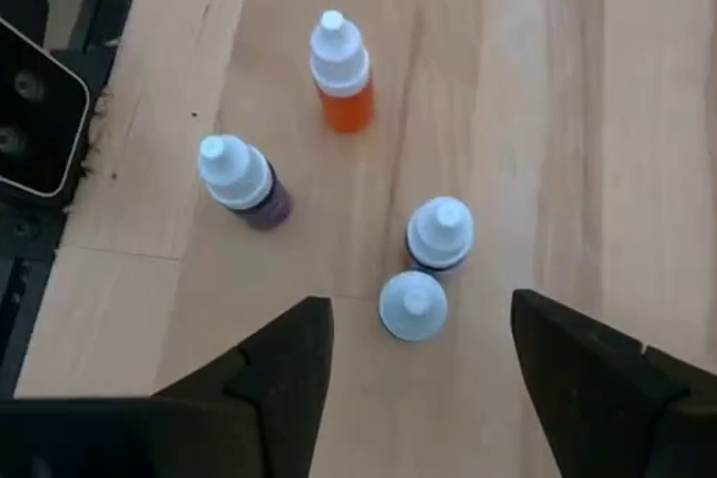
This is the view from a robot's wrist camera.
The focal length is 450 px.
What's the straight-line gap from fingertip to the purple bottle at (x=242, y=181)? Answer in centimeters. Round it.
6
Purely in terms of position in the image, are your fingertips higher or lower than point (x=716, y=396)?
higher
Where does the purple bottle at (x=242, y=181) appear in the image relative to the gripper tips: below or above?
above
